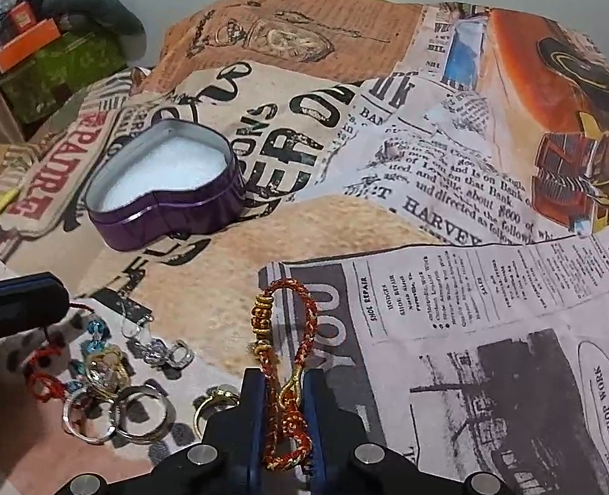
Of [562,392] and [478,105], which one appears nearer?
[562,392]

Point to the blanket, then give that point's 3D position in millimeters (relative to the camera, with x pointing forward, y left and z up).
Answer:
(473, 191), at (214, -103, 36)

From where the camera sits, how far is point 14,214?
0.236m

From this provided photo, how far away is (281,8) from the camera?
0.558m

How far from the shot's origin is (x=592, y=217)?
0.210 metres

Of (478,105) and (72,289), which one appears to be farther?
(478,105)

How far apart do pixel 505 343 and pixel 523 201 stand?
0.355 feet

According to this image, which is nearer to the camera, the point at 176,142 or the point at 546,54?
the point at 176,142

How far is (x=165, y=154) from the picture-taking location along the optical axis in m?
0.244

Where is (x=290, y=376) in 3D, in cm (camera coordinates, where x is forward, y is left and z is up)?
(12.7, 0.5, -4.5)

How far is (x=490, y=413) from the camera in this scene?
13.0cm

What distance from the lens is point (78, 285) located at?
0.647ft

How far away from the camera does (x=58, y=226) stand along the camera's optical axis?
239 mm

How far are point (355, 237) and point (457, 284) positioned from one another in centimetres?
5.5

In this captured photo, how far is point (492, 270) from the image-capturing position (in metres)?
0.181

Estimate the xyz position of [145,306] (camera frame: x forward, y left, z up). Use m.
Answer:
(0.149, 0.067, -0.024)

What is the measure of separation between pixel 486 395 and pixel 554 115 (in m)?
0.407

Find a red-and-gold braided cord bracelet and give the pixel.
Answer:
(284,337)

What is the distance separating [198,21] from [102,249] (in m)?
0.455
